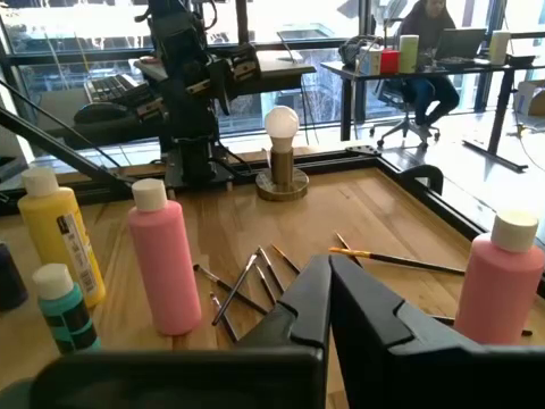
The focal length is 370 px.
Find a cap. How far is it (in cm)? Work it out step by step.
Pixel: (514, 223)
Opposite edges: (509, 250), (519, 210)
Size in pixels = √((519 − 509)² + (250 − 210)²) = 41 px
True size ≈ 2.9 cm
Distance = focal length × true size ÷ size in pixels = 370 × 2.9 ÷ 41 = 26.2 cm
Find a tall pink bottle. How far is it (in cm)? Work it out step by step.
Pixel: (157, 214)
Opposite edges: (139, 261), (189, 251)
Size in pixels = √((189 − 139)² + (261 − 251)²) = 51 px
True size ≈ 4.6 cm
Distance = focal length × true size ÷ size in pixels = 370 × 4.6 ÷ 51 = 33.4 cm
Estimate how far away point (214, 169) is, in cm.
70.5
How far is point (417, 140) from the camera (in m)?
3.519
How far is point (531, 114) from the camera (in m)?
3.841
